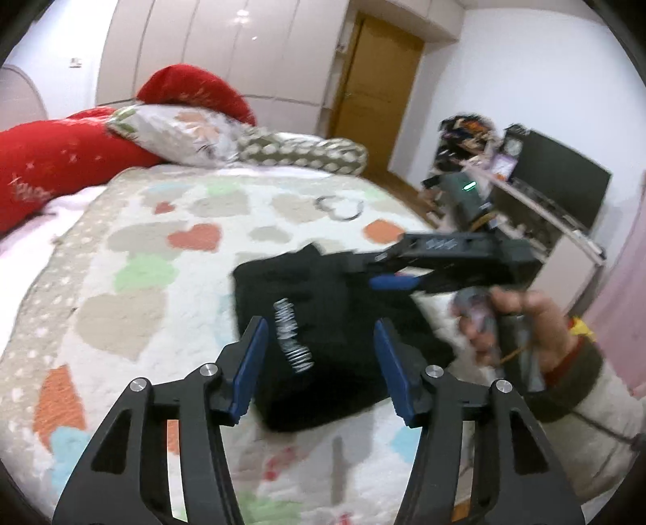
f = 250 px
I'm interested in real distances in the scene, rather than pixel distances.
the spot at (x=399, y=189) to the spot at (x=406, y=187) dist	3.8 inches
the spot at (x=225, y=176) distance from viewpoint	23.1 inches
viewer distance to the spot at (x=416, y=211)	95.4 inches
